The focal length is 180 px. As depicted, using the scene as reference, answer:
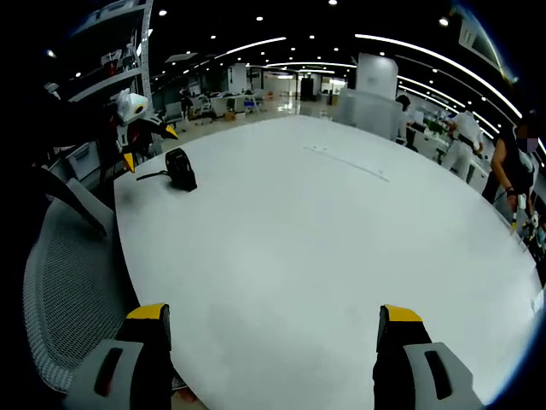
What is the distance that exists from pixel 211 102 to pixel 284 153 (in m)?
4.423

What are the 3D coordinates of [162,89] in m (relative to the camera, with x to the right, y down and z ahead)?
(-3.119, -3.541, 3.312)

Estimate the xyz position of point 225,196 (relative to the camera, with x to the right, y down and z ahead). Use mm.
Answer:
(-97, -42, 342)

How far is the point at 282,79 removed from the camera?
460.5 centimetres

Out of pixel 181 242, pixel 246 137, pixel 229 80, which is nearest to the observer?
pixel 181 242

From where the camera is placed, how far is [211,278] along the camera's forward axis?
21.7 centimetres

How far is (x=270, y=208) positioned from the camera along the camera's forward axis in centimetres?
31.6

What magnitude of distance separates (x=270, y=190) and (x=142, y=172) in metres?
0.451

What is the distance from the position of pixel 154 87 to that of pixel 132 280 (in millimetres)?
5692

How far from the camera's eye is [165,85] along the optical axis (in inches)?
130.13

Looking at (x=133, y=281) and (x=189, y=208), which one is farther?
(x=189, y=208)

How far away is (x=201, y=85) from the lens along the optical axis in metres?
4.097

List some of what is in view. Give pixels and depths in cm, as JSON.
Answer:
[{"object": "tape measure", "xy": [180, 167], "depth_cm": 35.8}]

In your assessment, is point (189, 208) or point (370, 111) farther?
point (370, 111)

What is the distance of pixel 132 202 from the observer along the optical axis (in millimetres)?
337

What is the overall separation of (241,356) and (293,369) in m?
0.056

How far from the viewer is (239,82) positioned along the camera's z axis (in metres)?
4.487

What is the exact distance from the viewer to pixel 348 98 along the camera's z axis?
3.186 feet
